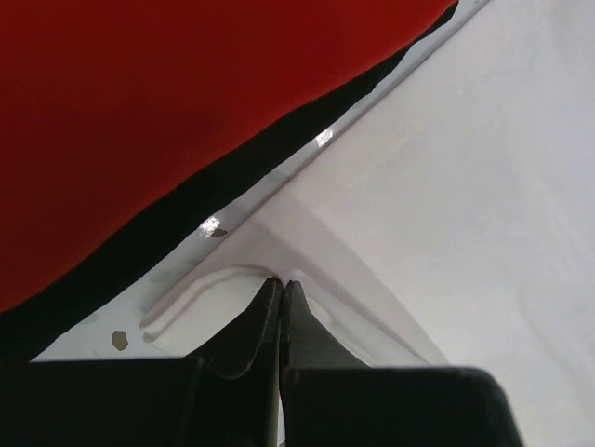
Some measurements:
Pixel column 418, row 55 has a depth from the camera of 17.1 centimetres.
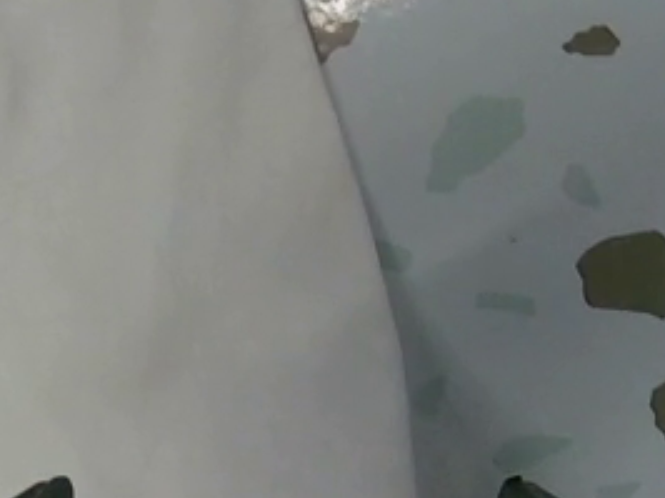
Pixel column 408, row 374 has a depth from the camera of 19.2 centimetres.
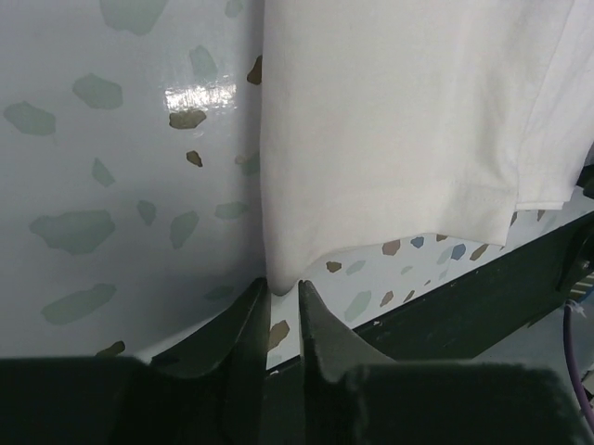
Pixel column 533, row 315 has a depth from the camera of 35.9 centimetres.
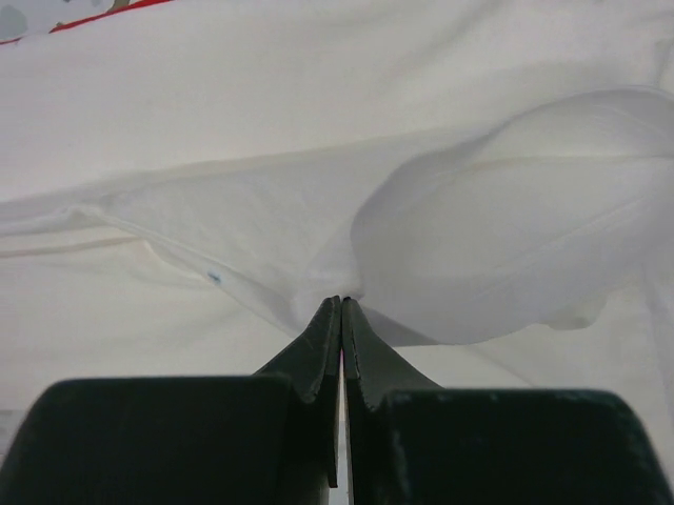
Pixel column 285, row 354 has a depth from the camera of 9.4 centimetres.
